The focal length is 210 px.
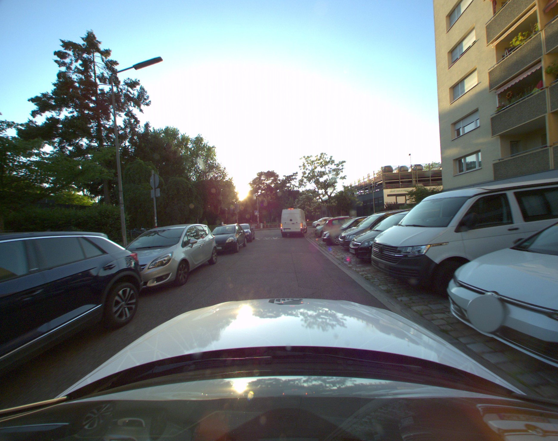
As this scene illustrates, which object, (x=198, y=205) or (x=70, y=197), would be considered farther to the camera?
(x=70, y=197)

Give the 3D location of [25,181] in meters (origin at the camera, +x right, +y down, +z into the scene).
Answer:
(-10.31, -1.50, 8.35)

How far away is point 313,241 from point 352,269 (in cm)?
876

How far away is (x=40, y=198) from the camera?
32.4 ft

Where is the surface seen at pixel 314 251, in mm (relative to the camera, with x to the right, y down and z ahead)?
(1560, 1602, 10408)

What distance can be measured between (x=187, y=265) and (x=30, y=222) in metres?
10.0

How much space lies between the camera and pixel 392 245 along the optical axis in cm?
432

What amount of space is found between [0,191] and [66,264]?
437 inches

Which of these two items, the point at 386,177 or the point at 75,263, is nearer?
the point at 75,263

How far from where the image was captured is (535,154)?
10.5 m

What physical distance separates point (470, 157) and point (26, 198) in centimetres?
2627

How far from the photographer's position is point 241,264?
7.63m

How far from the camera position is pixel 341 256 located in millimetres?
8817

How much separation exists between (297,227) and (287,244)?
16.1 ft

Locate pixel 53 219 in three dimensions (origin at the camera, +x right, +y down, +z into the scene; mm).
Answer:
(-10570, 23, 9616)

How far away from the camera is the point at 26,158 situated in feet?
24.9

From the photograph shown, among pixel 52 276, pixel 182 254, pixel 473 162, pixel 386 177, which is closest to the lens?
pixel 52 276

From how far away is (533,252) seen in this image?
8.85 ft

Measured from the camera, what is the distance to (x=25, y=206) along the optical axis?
9994 mm

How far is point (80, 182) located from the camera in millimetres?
9488

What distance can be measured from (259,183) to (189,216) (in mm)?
38758

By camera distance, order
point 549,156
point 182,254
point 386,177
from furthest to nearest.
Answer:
point 386,177 > point 549,156 > point 182,254

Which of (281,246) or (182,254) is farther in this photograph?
(281,246)
